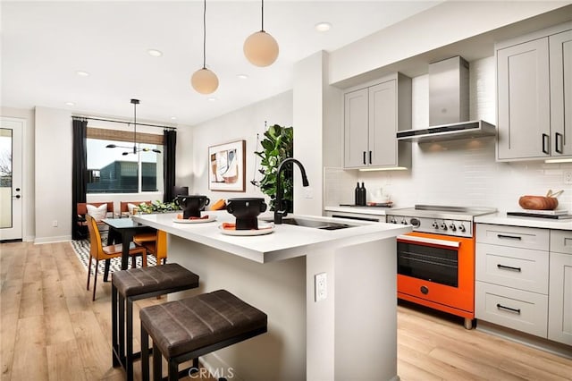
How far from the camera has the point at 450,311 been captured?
268cm

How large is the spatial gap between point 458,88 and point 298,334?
8.86ft

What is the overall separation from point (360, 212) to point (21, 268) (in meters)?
4.72

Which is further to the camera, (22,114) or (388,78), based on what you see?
(22,114)

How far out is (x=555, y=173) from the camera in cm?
261

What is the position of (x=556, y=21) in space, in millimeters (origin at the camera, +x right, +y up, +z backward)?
(1996, 1251, -2336)

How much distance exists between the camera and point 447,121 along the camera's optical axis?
2.99 metres

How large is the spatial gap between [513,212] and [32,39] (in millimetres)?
5011

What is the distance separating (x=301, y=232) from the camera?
5.06ft

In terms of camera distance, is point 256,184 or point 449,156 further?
point 256,184

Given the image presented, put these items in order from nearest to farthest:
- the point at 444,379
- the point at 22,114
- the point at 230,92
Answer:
the point at 444,379, the point at 230,92, the point at 22,114

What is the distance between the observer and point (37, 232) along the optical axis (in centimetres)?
638

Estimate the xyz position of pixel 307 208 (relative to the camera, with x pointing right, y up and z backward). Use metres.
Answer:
(0.27, -0.23, -3.90)

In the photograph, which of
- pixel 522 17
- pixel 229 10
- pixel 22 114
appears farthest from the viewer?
pixel 22 114

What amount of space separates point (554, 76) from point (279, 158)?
2.92 metres

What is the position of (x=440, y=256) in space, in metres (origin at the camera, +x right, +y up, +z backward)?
(1.34, -0.57, -2.75)

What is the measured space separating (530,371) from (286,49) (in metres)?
3.57

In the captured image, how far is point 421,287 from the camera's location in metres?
2.88

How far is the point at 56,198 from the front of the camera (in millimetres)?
6590

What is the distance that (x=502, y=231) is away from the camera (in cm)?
241

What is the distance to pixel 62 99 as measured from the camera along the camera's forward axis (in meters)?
5.83

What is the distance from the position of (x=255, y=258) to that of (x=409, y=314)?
239 cm
